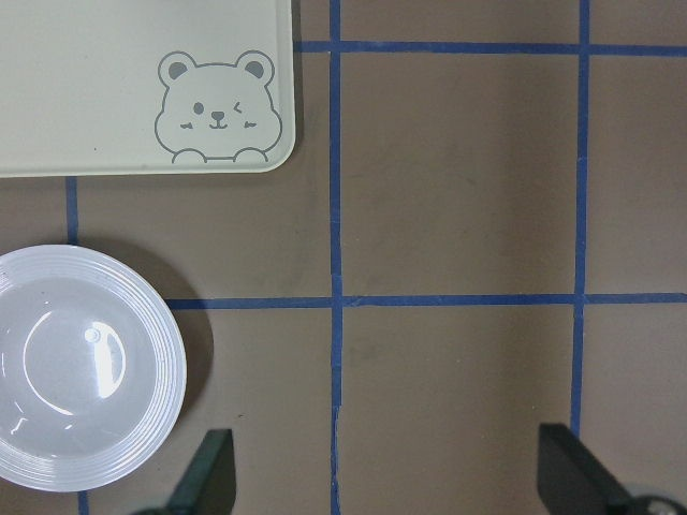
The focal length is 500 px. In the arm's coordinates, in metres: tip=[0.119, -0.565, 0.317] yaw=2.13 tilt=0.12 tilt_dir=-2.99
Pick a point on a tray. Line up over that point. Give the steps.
Tray: at (118, 86)
Where the gripper would land: (344, 316)
Gap right in the picture ≈ -0.201 m
Gap up in the picture ≈ 0.218 m
Picture right, in the arm's axes = (cos(yaw), sin(yaw)) = (cos(2.13), sin(2.13)) = (-0.531, 0.848)
Picture up, in the arm's axes = (-sin(yaw), cos(yaw)) = (-0.848, -0.531)
Move = gap right × picture right + gap up × picture up = -0.201 × (-0.531, 0.848) + 0.218 × (-0.848, -0.531) = (-0.078, -0.286) m
Goal = tip + move = (0.119, -0.565) + (-0.078, -0.286) = (0.041, -0.851) m
Length of the move = √((-0.078)² + (-0.286)²) = 0.296 m
Already lined up (within 0.02 m)? 0.296 ≥ 0.02, so no
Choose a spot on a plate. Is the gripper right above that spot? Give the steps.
Plate: at (93, 358)
Where the gripper would land: (344, 316)
Gap right in the picture ≈ -0.236 m
Gap up in the picture ≈ -0.032 m
Picture right, in the arm's axes = (cos(yaw), sin(yaw)) = (cos(2.13), sin(2.13)) = (-0.531, 0.848)
Picture up, in the arm's axes = (-sin(yaw), cos(yaw)) = (-0.848, -0.531)
Move = gap right × picture right + gap up × picture up = -0.236 × (-0.531, 0.848) + (-0.032) × (-0.848, -0.531) = (0.152, -0.183) m
Goal = tip + move = (0.119, -0.565) + (0.152, -0.183) = (0.271, -0.748) m
Length of the move = √(0.152² + (-0.183)²) = 0.238 m
Lined up (within 0.02 m)? 0.238 ≥ 0.02, so no
